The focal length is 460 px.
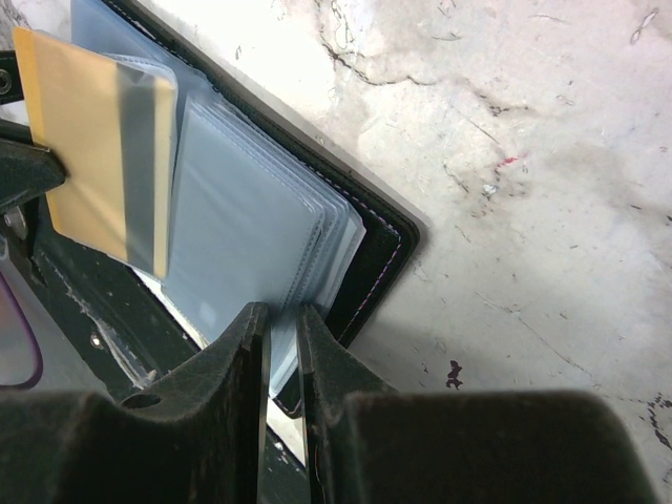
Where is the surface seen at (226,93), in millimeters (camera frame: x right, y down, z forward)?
(-34, -49, 138)

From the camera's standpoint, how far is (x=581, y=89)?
0.089 m

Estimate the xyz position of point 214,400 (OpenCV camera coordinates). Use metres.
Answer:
(-0.019, 0.024, 0.071)

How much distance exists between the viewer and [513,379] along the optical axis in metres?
0.117

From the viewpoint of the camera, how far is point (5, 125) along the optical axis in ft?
0.494

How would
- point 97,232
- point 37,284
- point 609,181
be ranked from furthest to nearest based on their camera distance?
point 37,284 → point 97,232 → point 609,181

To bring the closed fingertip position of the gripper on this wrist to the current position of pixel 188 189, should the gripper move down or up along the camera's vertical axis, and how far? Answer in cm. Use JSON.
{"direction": "up", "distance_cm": 4.0}

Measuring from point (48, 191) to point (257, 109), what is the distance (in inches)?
3.47

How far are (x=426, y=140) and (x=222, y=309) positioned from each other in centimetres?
9.6

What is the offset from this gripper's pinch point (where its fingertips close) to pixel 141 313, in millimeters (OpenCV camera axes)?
(-88, 14, 90)

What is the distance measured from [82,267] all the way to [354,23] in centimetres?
23.1

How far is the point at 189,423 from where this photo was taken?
49 millimetres

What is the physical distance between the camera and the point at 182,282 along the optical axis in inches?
6.80

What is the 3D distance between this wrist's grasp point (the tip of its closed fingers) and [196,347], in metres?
0.086

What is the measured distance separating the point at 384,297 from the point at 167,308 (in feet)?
0.419

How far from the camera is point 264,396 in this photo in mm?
127

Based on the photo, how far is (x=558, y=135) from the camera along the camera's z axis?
0.308ft

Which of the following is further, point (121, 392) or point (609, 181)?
point (121, 392)

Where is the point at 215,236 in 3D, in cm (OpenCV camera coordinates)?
(-4.0, -0.5, 14.9)

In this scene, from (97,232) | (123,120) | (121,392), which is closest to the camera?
(123,120)

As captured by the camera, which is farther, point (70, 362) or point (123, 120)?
point (70, 362)

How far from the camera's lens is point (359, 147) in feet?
0.400

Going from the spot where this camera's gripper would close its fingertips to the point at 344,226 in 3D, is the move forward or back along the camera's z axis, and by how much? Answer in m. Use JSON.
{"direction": "back", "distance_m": 0.026}

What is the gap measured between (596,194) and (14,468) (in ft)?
0.330

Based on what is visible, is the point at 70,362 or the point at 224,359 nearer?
the point at 224,359

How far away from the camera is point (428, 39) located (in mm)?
102

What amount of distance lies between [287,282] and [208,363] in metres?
0.049
